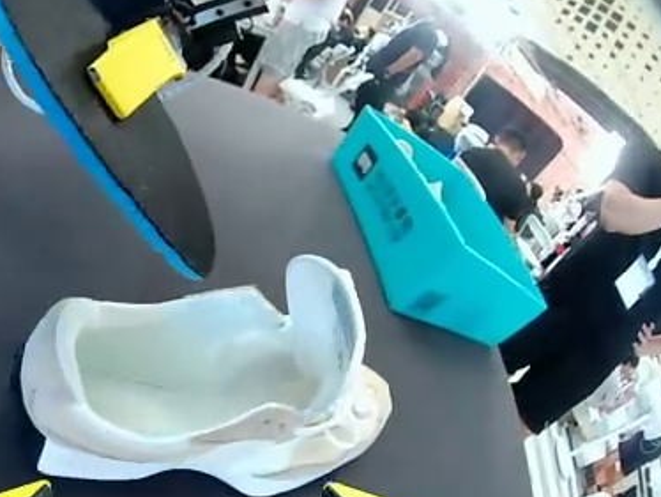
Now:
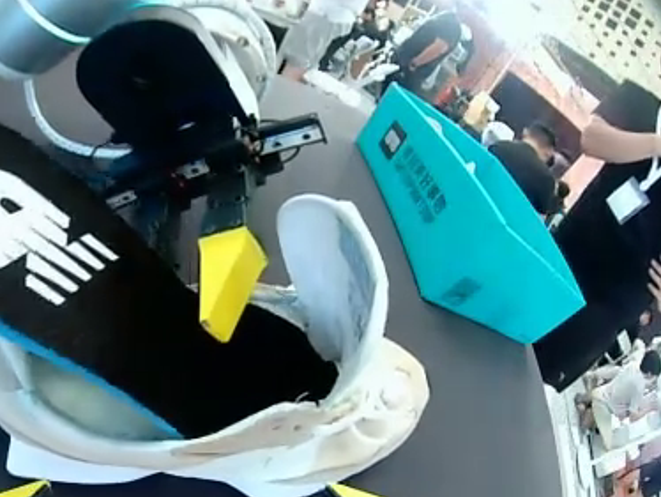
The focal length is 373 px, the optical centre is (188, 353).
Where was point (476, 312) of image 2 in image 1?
[441, 319]
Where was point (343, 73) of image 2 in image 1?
[318, 80]
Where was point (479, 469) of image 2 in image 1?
[445, 461]
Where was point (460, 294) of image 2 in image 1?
[425, 305]
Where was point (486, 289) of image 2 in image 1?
[451, 299]
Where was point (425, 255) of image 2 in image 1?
[392, 270]
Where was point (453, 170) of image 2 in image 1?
[420, 194]
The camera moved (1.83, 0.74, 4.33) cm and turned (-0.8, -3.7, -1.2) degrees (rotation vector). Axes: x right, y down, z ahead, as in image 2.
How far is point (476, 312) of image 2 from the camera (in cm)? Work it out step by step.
In image 1: (441, 319)
Lens distortion: too large to triangulate
Estimated depth ≈ 37.3 cm
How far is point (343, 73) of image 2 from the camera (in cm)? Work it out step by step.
In image 1: (318, 80)
Lens distortion: too large to triangulate
Estimated depth ≈ 235.6 cm
